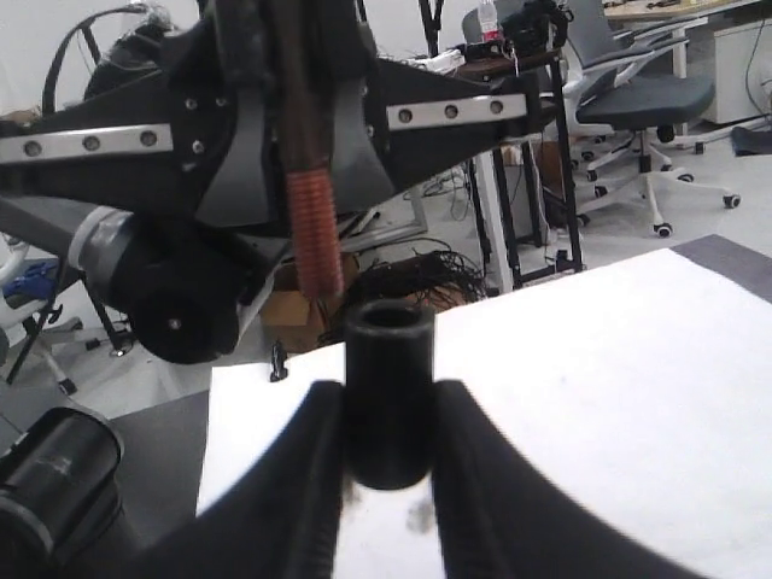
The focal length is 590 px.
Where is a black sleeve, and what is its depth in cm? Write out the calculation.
Position in the image: (389, 403)
Endpoints: (389, 299), (389, 490)
Span in the image = 490 - 299 = 191 px
Physical span ≈ 3.7 cm
Depth = focal length × physical span / span in the image = 590 × 3.7 / 191 = 11.4 cm
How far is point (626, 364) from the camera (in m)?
0.588
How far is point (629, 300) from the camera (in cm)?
69.6
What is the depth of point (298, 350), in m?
2.214
